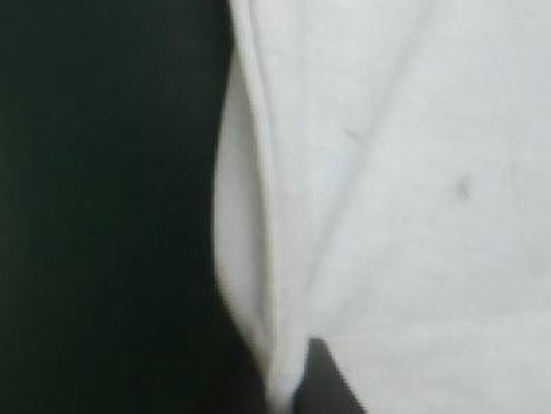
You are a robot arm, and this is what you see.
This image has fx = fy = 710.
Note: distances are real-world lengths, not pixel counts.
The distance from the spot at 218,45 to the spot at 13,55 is 5 cm.
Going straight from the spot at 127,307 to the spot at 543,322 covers 10 cm.
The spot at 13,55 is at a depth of 16 cm.
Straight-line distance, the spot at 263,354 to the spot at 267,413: 1 cm.
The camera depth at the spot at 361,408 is 9 cm.
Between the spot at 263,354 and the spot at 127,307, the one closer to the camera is the spot at 263,354.
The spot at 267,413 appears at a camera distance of 10 cm.
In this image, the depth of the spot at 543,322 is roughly 17 cm.
